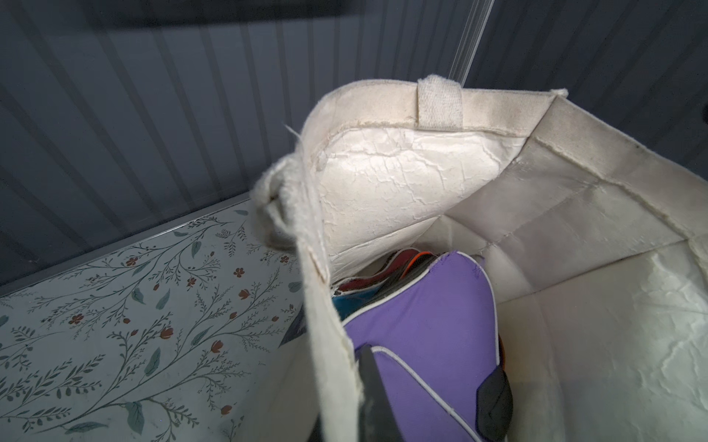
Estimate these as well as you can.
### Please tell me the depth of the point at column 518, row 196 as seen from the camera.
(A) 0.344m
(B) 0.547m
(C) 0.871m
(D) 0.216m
D

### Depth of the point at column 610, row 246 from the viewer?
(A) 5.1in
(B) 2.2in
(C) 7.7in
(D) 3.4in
C

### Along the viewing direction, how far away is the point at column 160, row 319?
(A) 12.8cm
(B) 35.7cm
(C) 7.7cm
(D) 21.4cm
B

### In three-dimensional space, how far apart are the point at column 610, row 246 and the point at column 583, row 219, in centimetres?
2.8cm

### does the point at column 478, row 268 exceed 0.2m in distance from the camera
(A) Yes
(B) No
A

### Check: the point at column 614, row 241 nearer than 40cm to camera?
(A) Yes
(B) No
A

